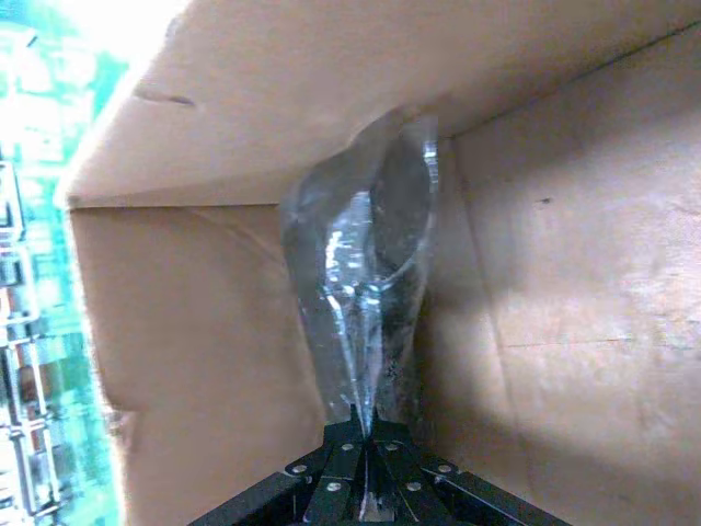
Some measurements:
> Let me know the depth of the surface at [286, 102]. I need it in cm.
15.3 cm from the camera.
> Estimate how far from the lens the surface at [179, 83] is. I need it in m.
Its depth is about 0.128 m.
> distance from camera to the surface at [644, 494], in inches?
Around 7.3 in.
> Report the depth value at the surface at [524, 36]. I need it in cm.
That's 14.3 cm.
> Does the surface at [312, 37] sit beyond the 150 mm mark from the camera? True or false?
false
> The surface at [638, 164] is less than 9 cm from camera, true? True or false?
false
